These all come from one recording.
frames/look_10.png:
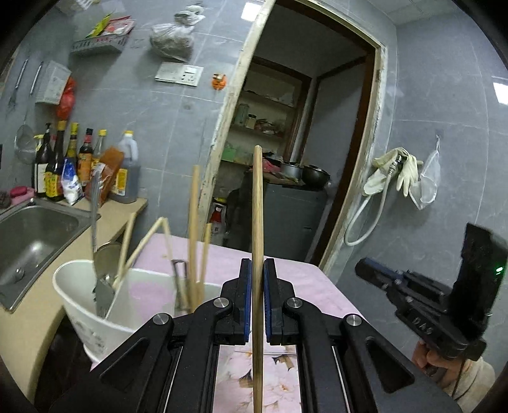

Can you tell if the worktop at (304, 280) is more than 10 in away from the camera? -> yes
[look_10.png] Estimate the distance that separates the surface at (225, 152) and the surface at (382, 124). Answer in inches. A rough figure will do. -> Just about 55 in.
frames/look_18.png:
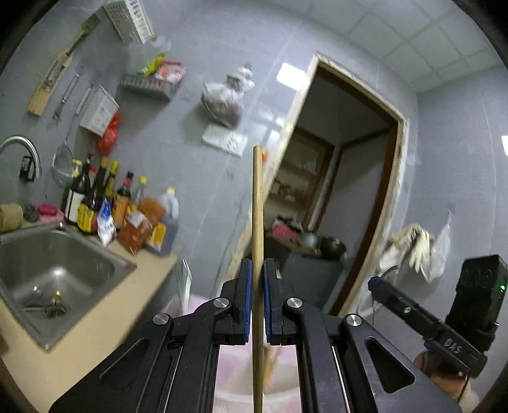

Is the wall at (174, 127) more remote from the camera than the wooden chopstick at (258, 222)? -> yes
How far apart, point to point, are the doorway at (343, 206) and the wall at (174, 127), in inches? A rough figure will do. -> 59 in
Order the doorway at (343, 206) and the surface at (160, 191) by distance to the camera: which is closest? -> The surface at (160, 191), it seems.
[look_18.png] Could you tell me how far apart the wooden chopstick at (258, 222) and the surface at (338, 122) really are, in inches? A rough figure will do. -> Somewhere around 90 in.
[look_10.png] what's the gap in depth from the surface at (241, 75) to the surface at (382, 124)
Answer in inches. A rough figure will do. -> Estimated 7 in.
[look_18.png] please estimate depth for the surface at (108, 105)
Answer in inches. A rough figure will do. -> Roughly 19 in.
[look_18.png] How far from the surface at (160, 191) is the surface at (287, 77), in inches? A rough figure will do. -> Approximately 30 in.
